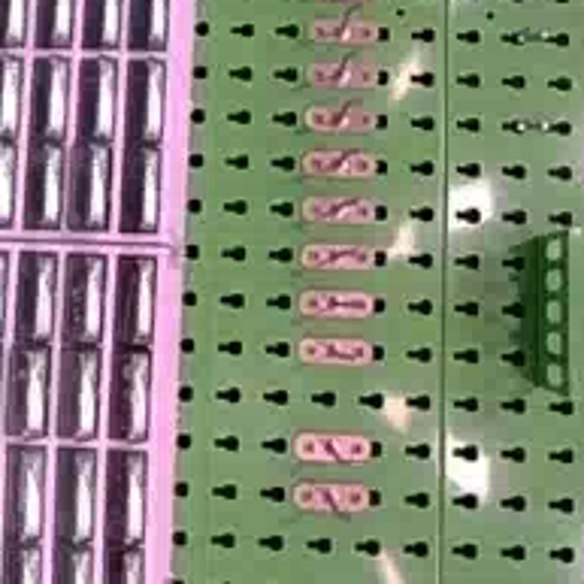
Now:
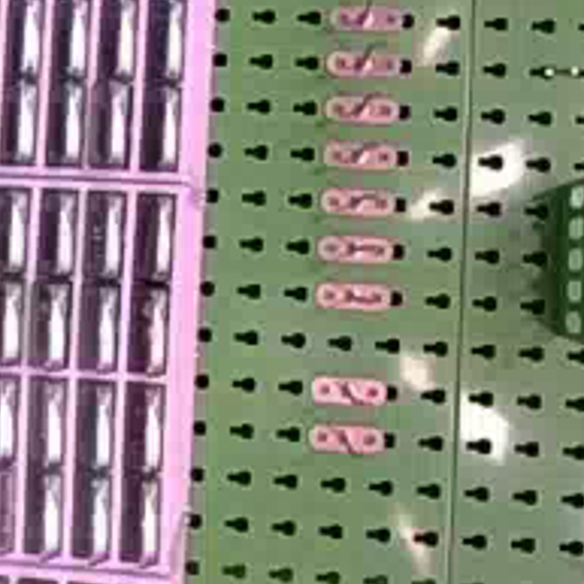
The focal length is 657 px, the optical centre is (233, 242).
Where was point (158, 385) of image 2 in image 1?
[140, 452]
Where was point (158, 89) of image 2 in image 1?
[138, 150]
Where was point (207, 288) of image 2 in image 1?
[187, 346]
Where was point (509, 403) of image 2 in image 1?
[494, 457]
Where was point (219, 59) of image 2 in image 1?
[197, 115]
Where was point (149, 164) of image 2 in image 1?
[129, 227]
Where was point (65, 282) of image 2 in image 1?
[43, 348]
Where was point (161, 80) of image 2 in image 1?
[141, 141]
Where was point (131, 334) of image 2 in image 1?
[112, 399]
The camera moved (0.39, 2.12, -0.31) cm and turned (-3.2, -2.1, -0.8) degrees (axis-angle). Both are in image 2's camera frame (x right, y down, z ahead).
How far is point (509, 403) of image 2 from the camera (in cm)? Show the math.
In image 1: (494, 457)
Lens distortion: small
Without the rotation = (494, 457) rotated by (3.2, 2.1, 0.8) degrees = (515, 424)
Disparity in y = 424 - 403 = 21 px
Pixels from centre = 424 - 242 = 182 px
Depth = (focal length · move down - pixels from centre · move ahead) / disparity = (657 · 2.12 - 182 · (-0.31)) / 21 = (1392.84 - (-56.42)) / 21 = 1449.26 / 21 = 69.0 cm
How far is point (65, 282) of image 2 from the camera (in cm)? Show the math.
In image 1: (43, 348)
Lens distortion: small
Without the rotation = (43, 348) rotated by (3.2, 2.1, 0.8) degrees = (69, 307)
Disparity in y = 307 - 282 = 25 px
Pixels from centre = 307 - 242 = 65 px
Depth = (focal length · move down - pixels from centre · move ahead) / disparity = (657 · 2.12 - 65 · (-0.31)) / 25 = (1392.84 - (-20.15)) / 25 = 1412.99 / 25 = 56.5 cm
